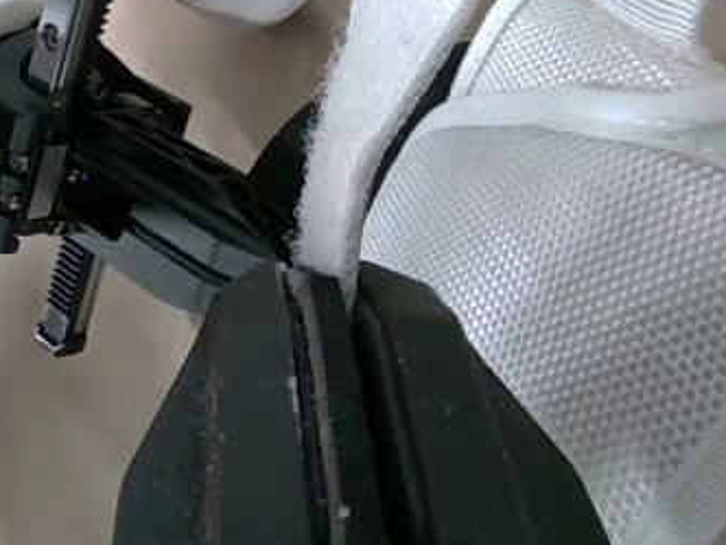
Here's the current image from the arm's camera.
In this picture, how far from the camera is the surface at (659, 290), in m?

0.120 metres

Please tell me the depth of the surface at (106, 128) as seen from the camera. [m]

0.190 metres

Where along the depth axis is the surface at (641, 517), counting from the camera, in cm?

11.8 centimetres

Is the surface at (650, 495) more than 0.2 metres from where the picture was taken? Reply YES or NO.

NO

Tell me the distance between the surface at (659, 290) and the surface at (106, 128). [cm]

12.6 centimetres

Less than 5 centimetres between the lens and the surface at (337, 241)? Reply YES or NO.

NO

